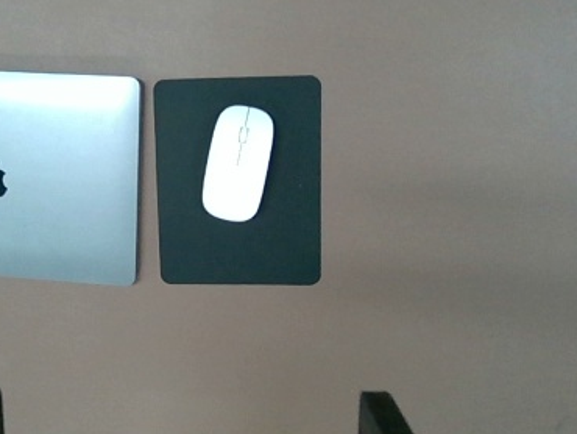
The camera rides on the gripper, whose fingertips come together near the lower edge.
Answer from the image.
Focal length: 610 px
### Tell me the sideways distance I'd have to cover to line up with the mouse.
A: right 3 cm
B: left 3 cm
A

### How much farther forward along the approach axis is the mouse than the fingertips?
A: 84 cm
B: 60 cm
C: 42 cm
C

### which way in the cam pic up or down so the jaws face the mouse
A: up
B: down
A

